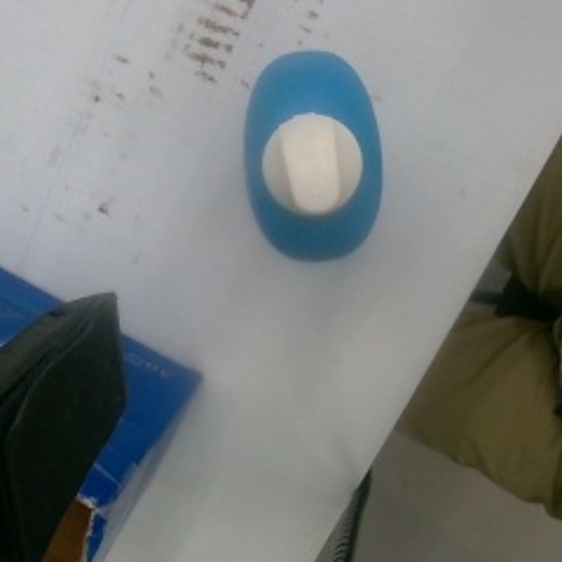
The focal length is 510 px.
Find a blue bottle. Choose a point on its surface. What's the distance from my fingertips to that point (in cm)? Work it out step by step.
Where the fingertips would meet: pixel (337, 310), depth ≈ 11.2 cm
Blue bottle: pixel (312, 134), depth ≈ 16.1 cm
Forward = object depth − fingertip depth = 16.1 − 11.2 = 4.9 cm
Right of the fingertips ≈ -0.3 cm
Down from the fingertips ≈ -5.3 cm
Distance = √(forward² + right² + down²) = √(4.9² + (-0.3)² + (-5.3)²) = 7.2 cm
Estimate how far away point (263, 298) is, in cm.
36.3
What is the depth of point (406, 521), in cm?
103.5
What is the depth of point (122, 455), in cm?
24.4
